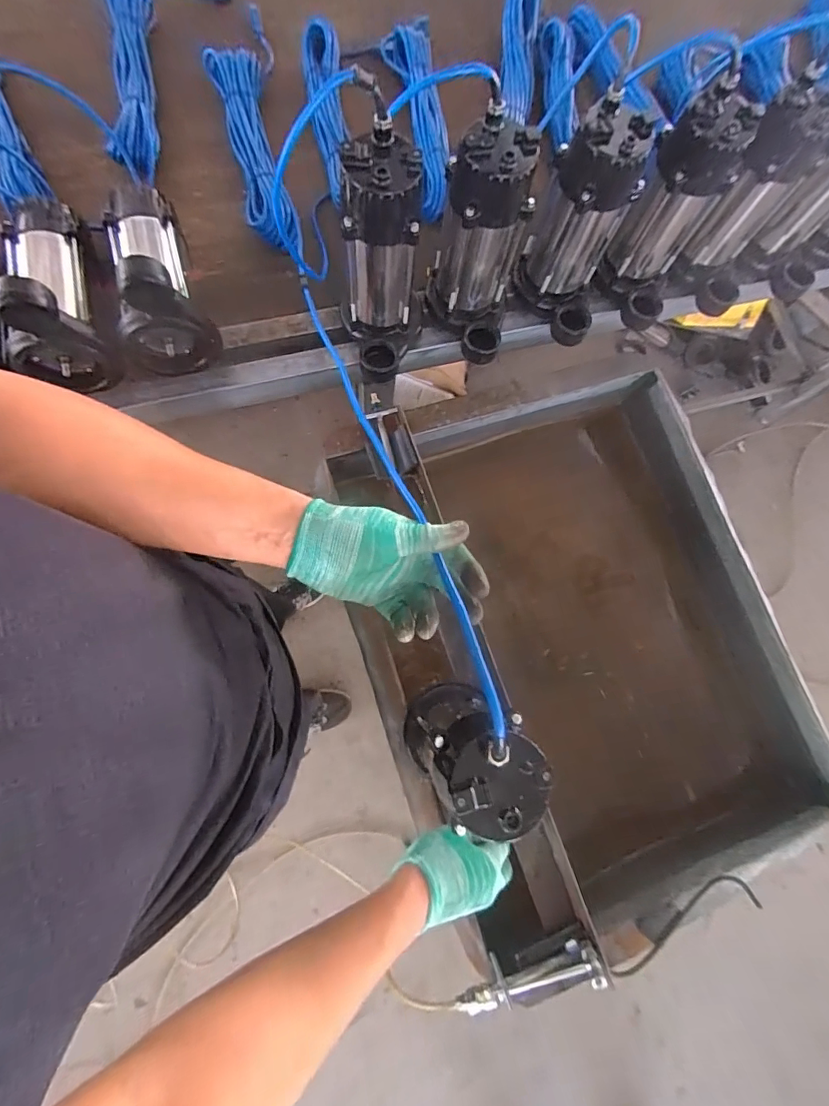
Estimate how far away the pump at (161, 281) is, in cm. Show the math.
Edges: (114, 189), (185, 375)
Actual span ≈ 26.1 cm
Span in pixels = √((185 - 114)² + (375 - 189)²) = 199 px
Focal length ≈ 460 px
Distance from the camera = focal length · actual span / span in pixels = 460 · 26.1 / 199 = 60.3 cm
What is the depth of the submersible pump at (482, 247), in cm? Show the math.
Edges: (509, 116), (463, 354)
Actual span ≈ 31.8 cm
Span in pixels = √((509 - 463)² + (354 - 116)²) = 242 px
Distance from the camera = focal length · actual span / span in pixels = 460 · 31.8 / 242 = 60.4 cm
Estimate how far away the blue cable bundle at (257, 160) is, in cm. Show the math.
Edges: (227, 48), (278, 249)
Actual span ≈ 32.8 cm
Span in pixels = √((278 - 227)² + (249 - 48)²) = 207 px
Distance from the camera = focal length · actual span / span in pixels = 460 · 32.8 / 207 = 72.9 cm
